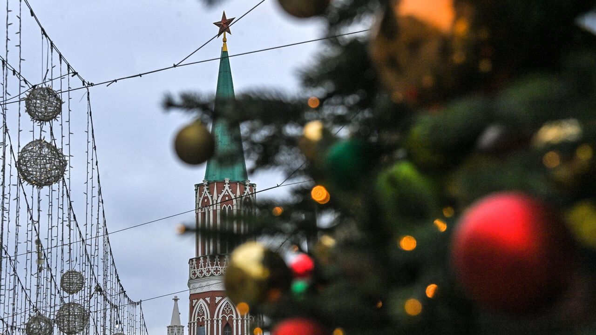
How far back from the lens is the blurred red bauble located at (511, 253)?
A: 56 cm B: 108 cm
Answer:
B
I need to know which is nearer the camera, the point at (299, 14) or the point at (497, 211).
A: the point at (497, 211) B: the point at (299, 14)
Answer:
A
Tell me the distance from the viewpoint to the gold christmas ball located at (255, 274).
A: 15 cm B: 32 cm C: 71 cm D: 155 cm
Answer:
D
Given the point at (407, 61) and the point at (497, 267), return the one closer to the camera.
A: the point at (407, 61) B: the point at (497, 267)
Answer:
B
